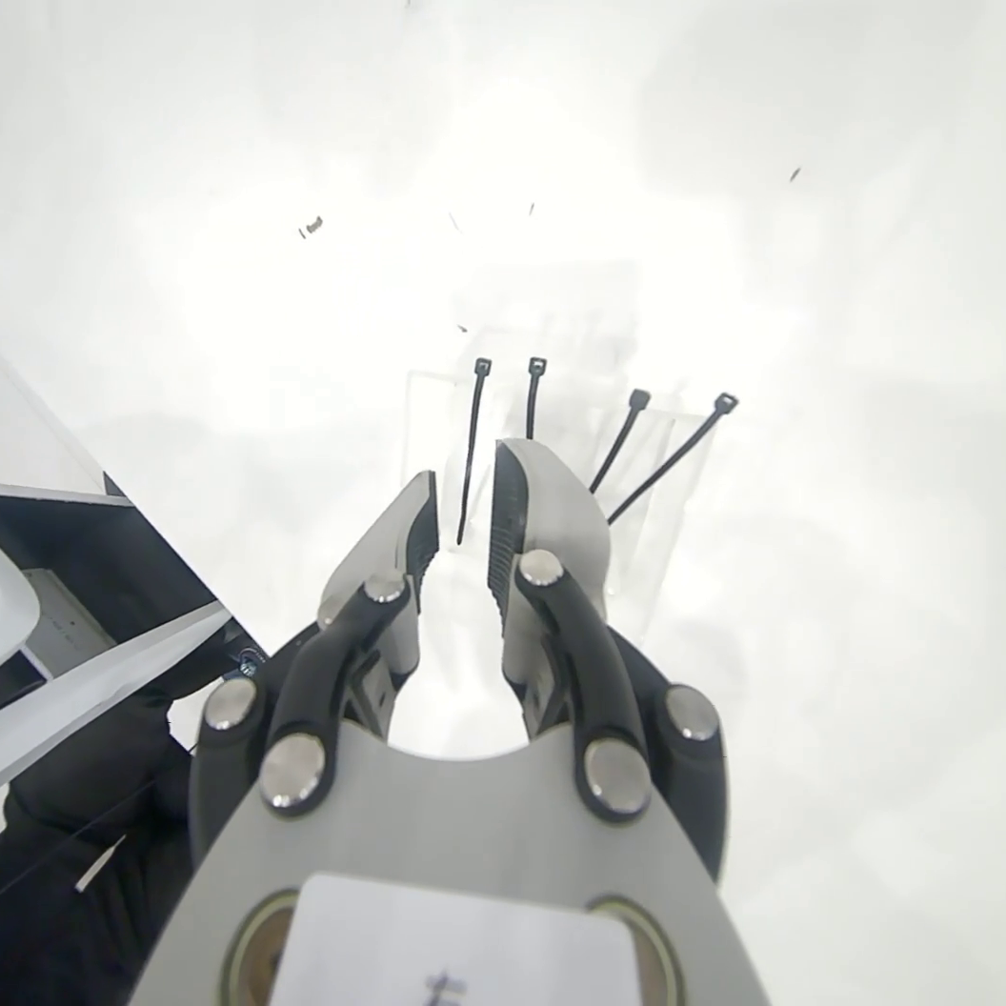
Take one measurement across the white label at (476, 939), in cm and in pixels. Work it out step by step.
Actual size ≈ 3.4 cm
Endpoints: (288, 939), (632, 939)
Size in pixels = 632 - 288 = 344 px
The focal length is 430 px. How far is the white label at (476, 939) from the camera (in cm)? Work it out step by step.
Distance = focal length · actual size / size in pixels = 430 · 3.4 / 344 = 4.2 cm
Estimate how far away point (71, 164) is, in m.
0.200
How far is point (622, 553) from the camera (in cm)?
17.3
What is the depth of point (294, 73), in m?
0.157
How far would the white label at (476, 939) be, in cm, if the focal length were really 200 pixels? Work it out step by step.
Distance = focal length · actual size / size in pixels = 200 · 3.4 / 344 = 2.0 cm
